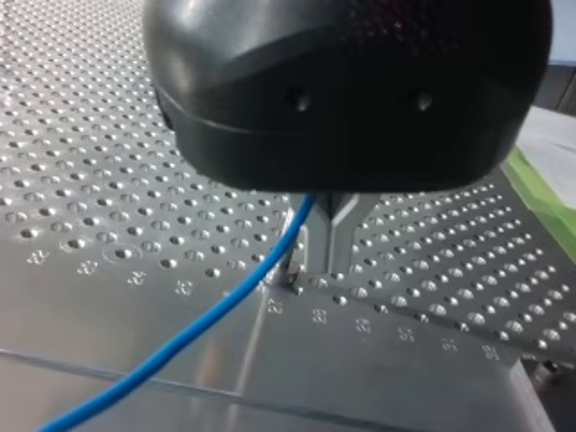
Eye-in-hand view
Query: Which one is closer to the lens, pixel column 179, row 362 or the short pin seen at column 292, row 270, in this image?
Options: the short pin seen at column 292, row 270 | pixel column 179, row 362
Result: pixel column 179, row 362
Query: Which of pixel column 11, row 330 and pixel column 220, row 243 is at the greater distance from the camera?
Options: pixel column 11, row 330 | pixel column 220, row 243
Result: pixel column 220, row 243
Query: Which sits closer to the camera, pixel column 569, row 297 or pixel column 89, row 69, in this frame?
Options: pixel column 569, row 297 | pixel column 89, row 69
Result: pixel column 569, row 297
Query: Is pixel column 296, row 341 more distant from the camera than 30 centimetres?
Options: No | Yes
Result: No
Query: Can you tell how far pixel column 76, row 157 is from the camera?
Options: 31 centimetres | 19 centimetres
Result: 31 centimetres
